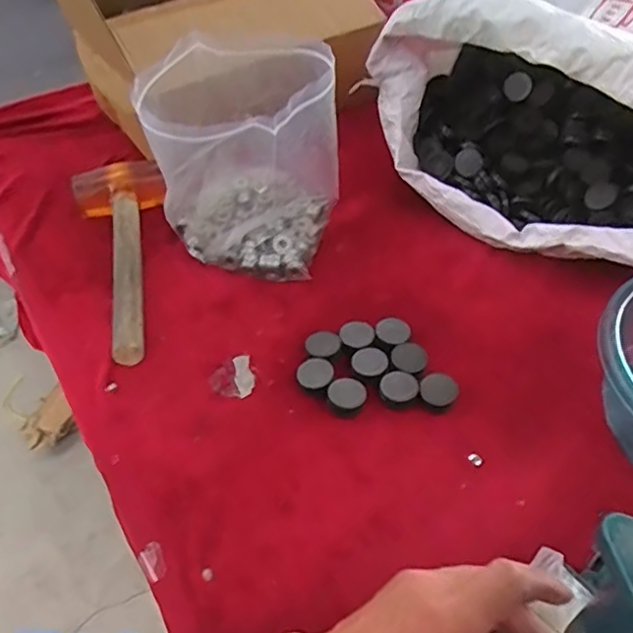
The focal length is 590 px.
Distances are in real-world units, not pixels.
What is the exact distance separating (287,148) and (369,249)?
0.558ft

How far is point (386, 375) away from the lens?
52.1cm

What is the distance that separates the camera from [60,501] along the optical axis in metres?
1.251

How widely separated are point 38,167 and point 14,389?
36.27 inches

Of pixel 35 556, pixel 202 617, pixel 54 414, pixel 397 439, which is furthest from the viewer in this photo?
pixel 54 414

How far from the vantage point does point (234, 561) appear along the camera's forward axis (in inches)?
16.63

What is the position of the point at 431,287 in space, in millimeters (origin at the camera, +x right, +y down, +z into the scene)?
(121, -31, 619)

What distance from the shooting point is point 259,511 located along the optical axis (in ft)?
1.466

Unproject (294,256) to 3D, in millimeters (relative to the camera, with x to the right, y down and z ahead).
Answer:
(-23, -64, 622)

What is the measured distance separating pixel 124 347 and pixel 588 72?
1.660 feet

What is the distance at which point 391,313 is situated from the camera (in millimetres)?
579

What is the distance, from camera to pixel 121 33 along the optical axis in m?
0.713

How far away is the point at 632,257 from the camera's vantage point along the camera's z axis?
566 millimetres

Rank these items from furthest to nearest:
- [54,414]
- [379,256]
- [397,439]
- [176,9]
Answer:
[54,414]
[176,9]
[379,256]
[397,439]

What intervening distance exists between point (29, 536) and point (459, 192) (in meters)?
1.111

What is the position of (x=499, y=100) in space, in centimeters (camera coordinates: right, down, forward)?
(21.7, -25.5, 69.3)

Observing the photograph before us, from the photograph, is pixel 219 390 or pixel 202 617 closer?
pixel 202 617

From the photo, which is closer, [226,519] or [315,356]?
[226,519]

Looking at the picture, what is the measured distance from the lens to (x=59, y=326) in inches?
23.13

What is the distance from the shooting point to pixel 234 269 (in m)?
0.623

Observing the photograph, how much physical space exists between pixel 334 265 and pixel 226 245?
11.8 cm

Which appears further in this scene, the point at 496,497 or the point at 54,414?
the point at 54,414

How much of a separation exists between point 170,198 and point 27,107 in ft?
1.657
